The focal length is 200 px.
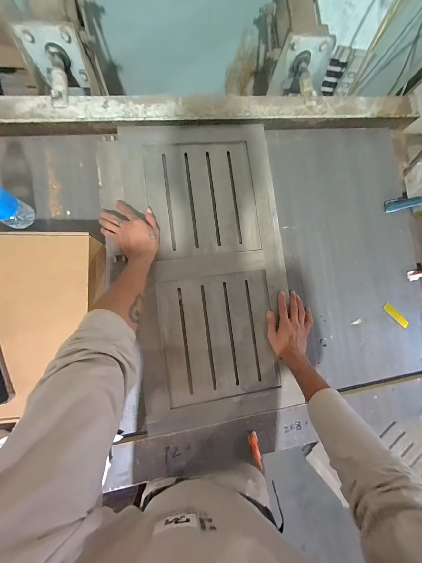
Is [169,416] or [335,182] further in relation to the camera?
[335,182]

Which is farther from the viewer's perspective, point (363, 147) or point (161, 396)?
point (363, 147)

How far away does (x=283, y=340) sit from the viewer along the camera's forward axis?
483 mm

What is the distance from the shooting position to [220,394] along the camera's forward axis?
0.491 metres

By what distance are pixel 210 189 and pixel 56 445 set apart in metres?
0.546

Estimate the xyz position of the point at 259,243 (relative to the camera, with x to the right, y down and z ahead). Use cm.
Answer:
(12.9, -10.0, 53.3)

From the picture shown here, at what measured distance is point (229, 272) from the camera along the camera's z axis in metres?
0.519

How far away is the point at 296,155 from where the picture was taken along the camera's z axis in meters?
0.591

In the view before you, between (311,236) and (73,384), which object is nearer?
(73,384)

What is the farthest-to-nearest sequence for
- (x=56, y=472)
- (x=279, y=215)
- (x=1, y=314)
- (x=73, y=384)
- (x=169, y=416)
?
(x=279, y=215)
(x=169, y=416)
(x=1, y=314)
(x=73, y=384)
(x=56, y=472)

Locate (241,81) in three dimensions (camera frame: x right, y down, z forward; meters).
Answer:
(0.138, -0.893, 0.897)

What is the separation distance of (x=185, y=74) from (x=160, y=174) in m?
0.700

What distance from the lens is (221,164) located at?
1.786ft

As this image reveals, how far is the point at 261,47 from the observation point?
0.778m

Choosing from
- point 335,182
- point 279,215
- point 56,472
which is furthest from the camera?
point 335,182

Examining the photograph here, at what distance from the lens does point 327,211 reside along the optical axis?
0.573 metres

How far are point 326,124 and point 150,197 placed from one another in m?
0.554

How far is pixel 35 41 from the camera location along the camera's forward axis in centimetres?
48.8

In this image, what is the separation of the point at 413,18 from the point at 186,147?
987mm

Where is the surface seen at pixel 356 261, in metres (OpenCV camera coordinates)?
(0.420, -0.059, 0.579)

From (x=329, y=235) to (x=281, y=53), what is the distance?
0.556m

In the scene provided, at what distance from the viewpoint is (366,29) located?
0.686 m

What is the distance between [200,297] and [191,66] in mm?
1003
